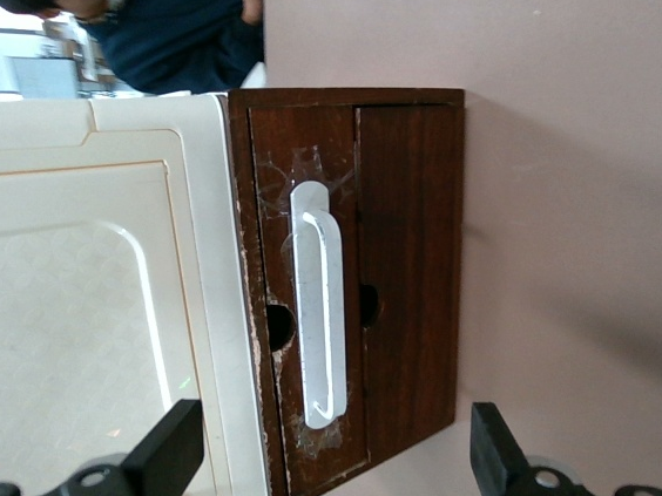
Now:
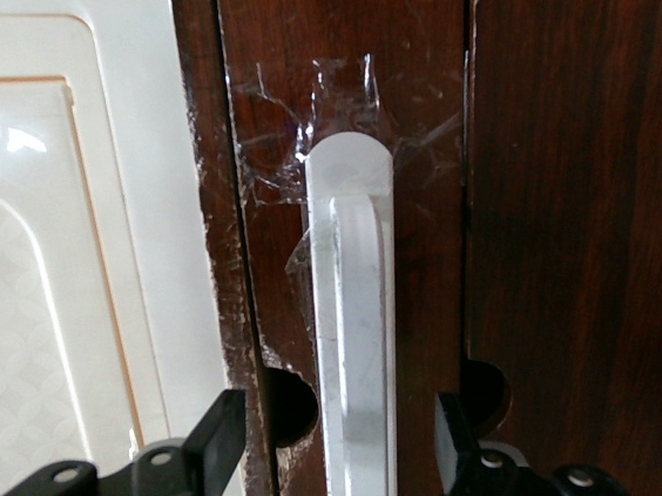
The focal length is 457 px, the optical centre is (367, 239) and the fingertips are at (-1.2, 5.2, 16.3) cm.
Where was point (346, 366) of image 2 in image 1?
[328, 285]
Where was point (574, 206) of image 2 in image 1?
[401, 206]
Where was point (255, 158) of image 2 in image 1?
[266, 196]
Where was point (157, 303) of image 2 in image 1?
[208, 279]
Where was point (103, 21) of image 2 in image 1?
[187, 132]
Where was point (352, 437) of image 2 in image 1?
[328, 321]
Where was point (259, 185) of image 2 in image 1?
[268, 209]
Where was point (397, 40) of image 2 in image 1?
[327, 138]
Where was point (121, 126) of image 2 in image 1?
[193, 184]
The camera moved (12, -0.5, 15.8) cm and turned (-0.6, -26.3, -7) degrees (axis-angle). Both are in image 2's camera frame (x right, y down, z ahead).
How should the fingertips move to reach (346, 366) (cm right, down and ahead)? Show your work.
Match in image 1: (328, 285)
Lens distortion: small
With the camera's turn undone = (328, 285) rotated by (0.6, 26.3, 7) degrees = (540, 291)
Shift in x = 540 − 346 = 194 px
Pixels from centre = 540 − 367 = 173 px
Depth = (focal length × move right − pixels from centre × move ahead) ÷ shift = (457 × 12 − 173 × 15.8) ÷ 194 = (5484 − 2733.4) ÷ 194 = 2750.6 ÷ 194 = 14.2 cm
Right of the camera = (x − centre x) × depth ÷ focal length = (346 − 367) × 14.2 ÷ 457 = -0.7 cm
Down from the camera = (y − centre y) × depth ÷ focal length = (366 − 239) × 14.2 ÷ 457 = 3.9 cm
From the fingertips = (right, down, depth) − fingertips = (-0.7, 3.9, 14.2) − (-1.2, 5.2, 16.3) = (0.5, -1.3, -2.1) cm
Would closing now pinch that exact spot? maybe
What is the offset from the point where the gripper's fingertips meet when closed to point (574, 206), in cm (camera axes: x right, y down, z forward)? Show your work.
Match in image 1: (401, 206)
Lens distortion: small
With the camera's turn undone = (401, 206) rotated by (0.6, 26.3, 7) degrees = (641, 215)
Shift in x = 641 − 574 = 67 px
Pixels from centre = 641 − 367 = 274 px
Depth = (focal length × move right − pixels from centre × move ahead) ÷ shift = (457 × 12 − 274 × 15.8) ÷ 67 = (5484 − 4329.2) ÷ 67 = 1154.8 ÷ 67 = 17.2 cm
Right of the camera = (x − centre x) × depth ÷ focal length = (574 − 367) × 17.2 ÷ 457 = 7.8 cm
Down from the camera = (y − centre y) × depth ÷ focal length = (206 − 239) × 17.2 ÷ 457 = -1.2 cm
From the fingertips = (right, down, depth) − fingertips = (7.8, -1.2, 17.2) − (-1.2, 5.2, 16.3) = (9.0, -6.4, 0.9) cm
Would closing now pinch that exact spot? no
